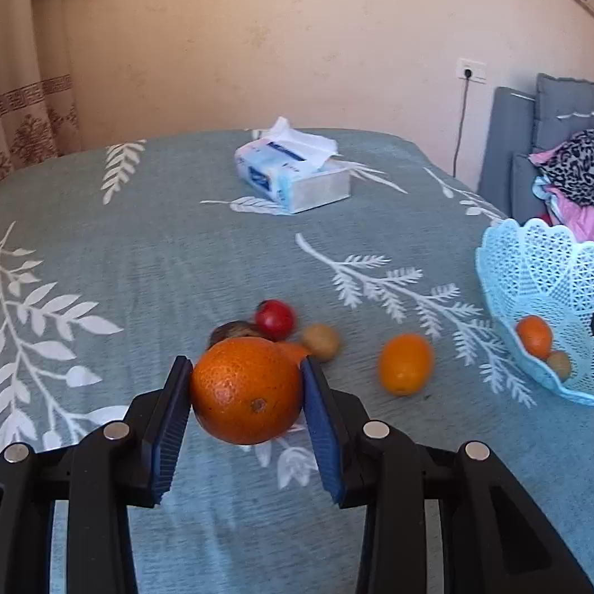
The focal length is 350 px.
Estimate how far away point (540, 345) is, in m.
0.189
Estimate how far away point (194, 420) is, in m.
0.198
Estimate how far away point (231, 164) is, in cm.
48.6
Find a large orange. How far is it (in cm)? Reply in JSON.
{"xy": [244, 383], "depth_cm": 10.0}
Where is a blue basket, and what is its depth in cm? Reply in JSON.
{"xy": [531, 269], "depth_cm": 26.7}
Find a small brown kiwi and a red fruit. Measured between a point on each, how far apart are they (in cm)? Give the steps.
Small brown kiwi: at (238, 327), depth ≈ 23.2 cm
Red fruit: at (276, 320), depth ≈ 24.1 cm
Difference across the image ≈ 2.6 cm
Depth difference = 24.1 - 23.2 = 0.9 cm
Distance = √(difference across the image² + depth difference²) = √(2.6² + 0.9²) = 2.8 cm
